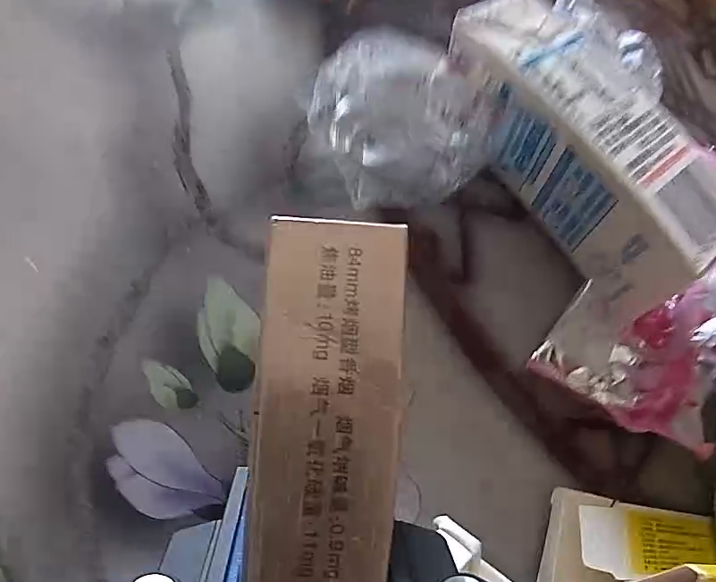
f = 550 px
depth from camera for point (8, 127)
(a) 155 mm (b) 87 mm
(a) 155 mm
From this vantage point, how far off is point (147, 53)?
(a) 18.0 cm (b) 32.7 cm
(a) 18.0 cm
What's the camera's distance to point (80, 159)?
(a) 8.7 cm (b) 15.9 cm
(b) 15.9 cm
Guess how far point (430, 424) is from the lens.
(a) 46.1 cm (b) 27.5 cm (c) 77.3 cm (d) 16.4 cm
(d) 16.4 cm
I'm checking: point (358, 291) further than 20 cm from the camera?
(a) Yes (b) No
(b) No
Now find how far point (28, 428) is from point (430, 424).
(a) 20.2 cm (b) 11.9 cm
(b) 11.9 cm
